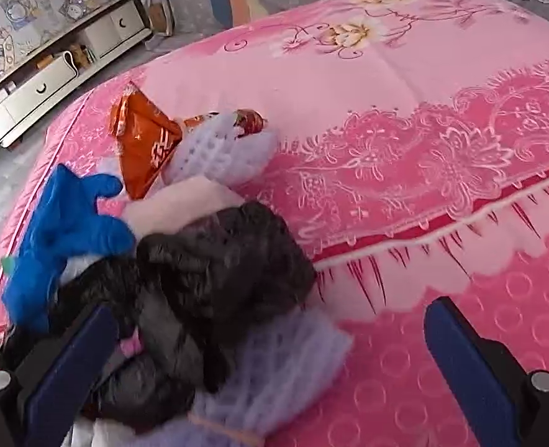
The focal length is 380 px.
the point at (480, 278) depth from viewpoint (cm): 18
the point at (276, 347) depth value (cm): 16
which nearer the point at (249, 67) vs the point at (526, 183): point at (526, 183)
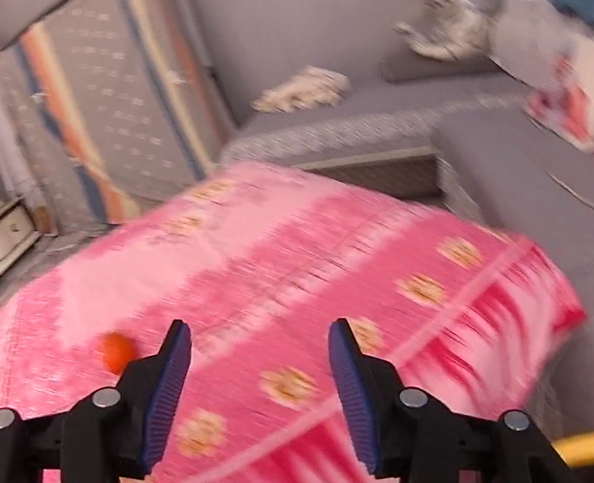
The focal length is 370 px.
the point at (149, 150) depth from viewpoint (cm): 211
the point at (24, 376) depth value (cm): 41
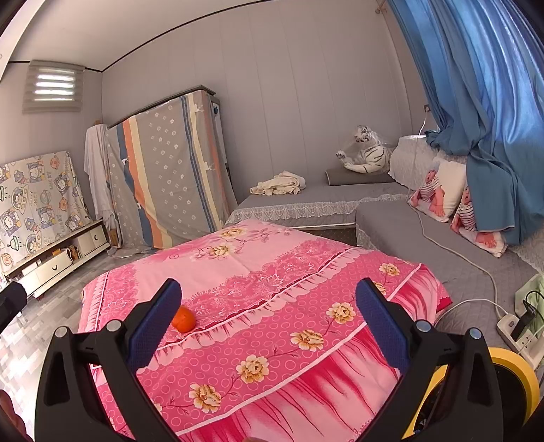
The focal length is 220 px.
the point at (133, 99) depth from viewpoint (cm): 232
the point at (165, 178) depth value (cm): 210
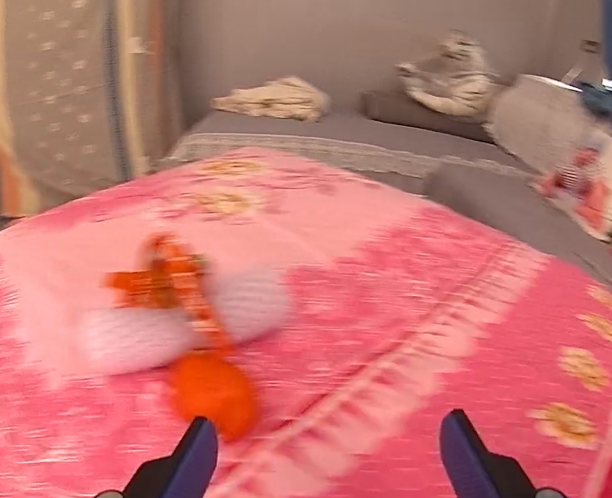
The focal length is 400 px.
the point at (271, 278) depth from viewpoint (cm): 29
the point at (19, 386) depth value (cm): 23
